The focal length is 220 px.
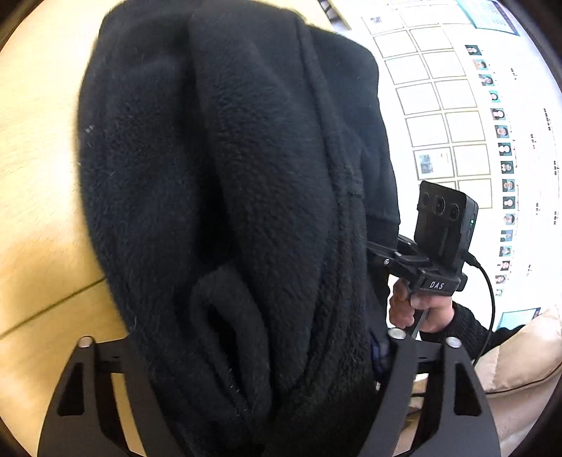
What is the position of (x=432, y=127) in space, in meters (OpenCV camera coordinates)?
(1.179, -0.787, 1.129)

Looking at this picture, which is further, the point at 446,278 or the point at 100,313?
the point at 446,278

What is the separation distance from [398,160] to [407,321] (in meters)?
1.67

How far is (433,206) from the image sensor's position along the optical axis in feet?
0.52

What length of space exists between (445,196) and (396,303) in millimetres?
121

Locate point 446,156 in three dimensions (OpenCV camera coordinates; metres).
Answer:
(1.390, -0.617, 1.240)

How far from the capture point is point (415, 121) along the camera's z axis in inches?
47.30

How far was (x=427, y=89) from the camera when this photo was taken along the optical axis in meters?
1.00

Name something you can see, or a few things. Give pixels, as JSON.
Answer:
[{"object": "black fleece garment", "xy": [228, 176]}, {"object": "pale wooden table", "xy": [39, 211]}]

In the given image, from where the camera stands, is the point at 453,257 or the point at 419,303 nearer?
the point at 453,257

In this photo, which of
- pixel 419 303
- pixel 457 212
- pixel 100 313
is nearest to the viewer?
pixel 100 313

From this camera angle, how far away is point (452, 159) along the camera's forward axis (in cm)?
121.4

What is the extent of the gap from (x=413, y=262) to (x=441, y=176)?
181.4 cm

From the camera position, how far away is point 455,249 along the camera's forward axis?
142 mm

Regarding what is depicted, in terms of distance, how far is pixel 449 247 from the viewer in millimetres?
146

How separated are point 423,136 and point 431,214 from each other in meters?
1.61

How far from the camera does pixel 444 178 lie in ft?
4.38

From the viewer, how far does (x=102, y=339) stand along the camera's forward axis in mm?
102
